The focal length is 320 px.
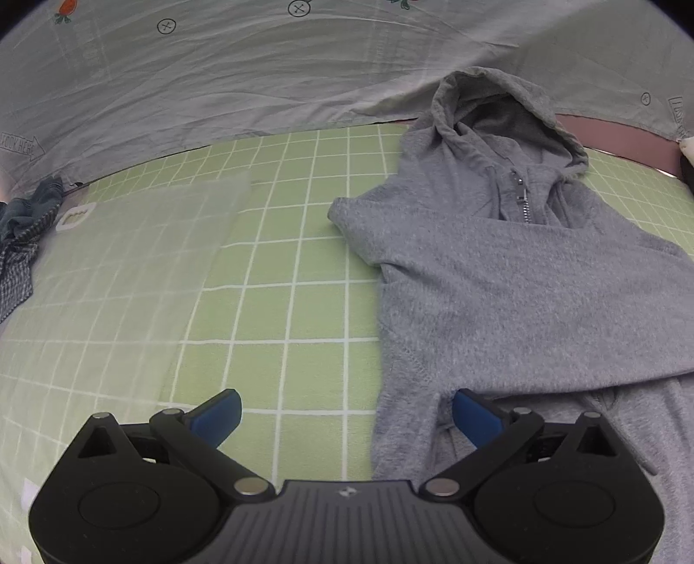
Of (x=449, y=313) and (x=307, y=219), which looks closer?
(x=449, y=313)

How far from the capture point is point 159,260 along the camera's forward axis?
0.268 m

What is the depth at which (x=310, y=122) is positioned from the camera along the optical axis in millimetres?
376

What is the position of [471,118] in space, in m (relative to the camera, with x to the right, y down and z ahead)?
(0.162, -0.257, 0.339)

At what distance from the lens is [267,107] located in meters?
0.369

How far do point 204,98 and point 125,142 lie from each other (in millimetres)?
164

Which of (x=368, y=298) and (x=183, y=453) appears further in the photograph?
(x=368, y=298)

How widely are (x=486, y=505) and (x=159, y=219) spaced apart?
0.374m

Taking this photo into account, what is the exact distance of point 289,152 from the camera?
0.351 meters

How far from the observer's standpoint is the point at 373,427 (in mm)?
173

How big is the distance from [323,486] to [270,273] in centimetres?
20.2

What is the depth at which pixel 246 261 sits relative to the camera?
25.3cm

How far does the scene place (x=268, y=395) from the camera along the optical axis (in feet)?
0.621

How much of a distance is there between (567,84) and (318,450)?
0.559m

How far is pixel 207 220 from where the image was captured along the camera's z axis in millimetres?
291

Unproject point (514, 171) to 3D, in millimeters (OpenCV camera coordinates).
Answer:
(147, -128, 235)

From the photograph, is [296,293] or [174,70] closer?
[296,293]

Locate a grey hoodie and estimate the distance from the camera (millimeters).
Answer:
(521, 282), 192 millimeters

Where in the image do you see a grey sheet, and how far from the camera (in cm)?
[217, 78], 33.7 cm
